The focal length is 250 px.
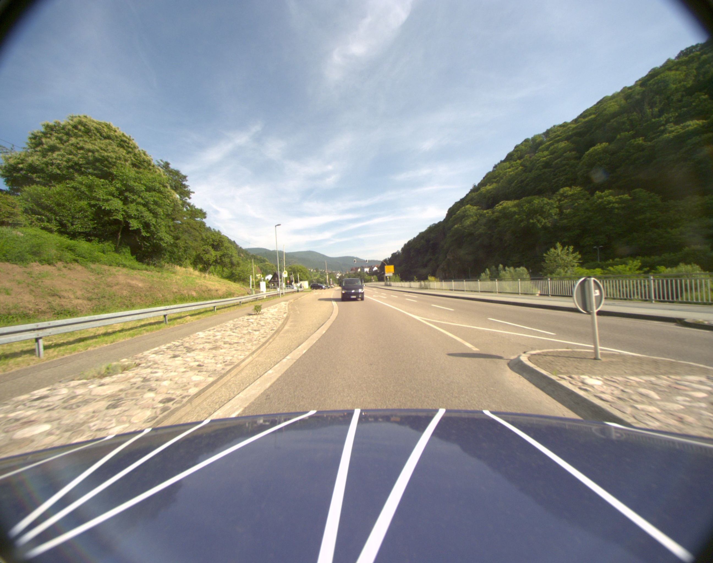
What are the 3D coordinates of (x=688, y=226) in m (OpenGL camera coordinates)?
(84.25, 14.70, -63.76)

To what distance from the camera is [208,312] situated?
13874 mm

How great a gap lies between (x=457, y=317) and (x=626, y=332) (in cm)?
507

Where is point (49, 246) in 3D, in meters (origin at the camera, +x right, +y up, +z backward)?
(-23.47, 2.83, -19.04)

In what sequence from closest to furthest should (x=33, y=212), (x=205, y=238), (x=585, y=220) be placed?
(x=33, y=212) < (x=205, y=238) < (x=585, y=220)

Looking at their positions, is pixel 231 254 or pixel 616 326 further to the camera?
pixel 231 254

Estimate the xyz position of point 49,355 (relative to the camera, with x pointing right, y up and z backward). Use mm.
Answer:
(-7268, -1661, -5892)

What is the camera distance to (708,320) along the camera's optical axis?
24.5 ft

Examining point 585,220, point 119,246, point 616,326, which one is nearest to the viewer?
point 616,326

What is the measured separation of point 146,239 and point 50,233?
731 cm

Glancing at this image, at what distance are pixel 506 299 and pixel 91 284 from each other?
29.2 m

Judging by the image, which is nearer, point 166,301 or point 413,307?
point 413,307

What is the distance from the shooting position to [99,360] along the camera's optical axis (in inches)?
226

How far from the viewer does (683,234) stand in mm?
62379

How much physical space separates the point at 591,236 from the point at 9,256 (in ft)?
381

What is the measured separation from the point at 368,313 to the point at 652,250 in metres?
98.6

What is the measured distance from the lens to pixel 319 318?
11859 millimetres

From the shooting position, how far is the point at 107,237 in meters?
29.4

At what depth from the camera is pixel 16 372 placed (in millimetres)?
4900

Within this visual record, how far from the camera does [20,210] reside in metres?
19.1

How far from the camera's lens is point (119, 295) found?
1951 cm

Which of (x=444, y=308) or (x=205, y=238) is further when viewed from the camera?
(x=205, y=238)

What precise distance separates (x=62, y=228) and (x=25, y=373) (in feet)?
88.9
